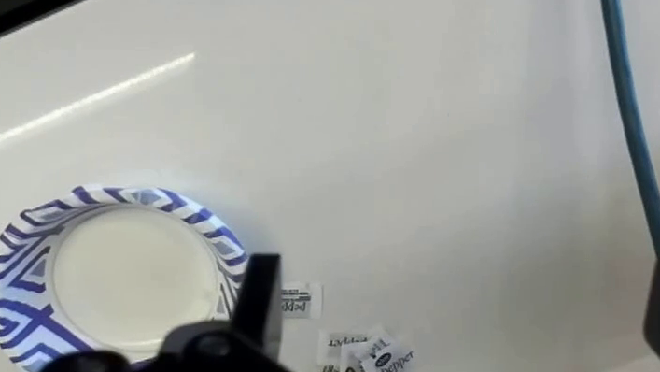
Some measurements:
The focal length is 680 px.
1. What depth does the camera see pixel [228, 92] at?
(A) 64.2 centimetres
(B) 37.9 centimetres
B
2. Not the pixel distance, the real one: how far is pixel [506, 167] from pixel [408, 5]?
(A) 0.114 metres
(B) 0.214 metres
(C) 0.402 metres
A
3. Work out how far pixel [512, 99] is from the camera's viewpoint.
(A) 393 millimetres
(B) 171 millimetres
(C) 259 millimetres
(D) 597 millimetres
A
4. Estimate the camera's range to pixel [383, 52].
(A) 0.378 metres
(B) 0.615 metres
A
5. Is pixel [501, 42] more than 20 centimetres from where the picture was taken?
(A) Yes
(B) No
A
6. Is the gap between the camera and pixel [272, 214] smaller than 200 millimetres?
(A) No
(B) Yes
A
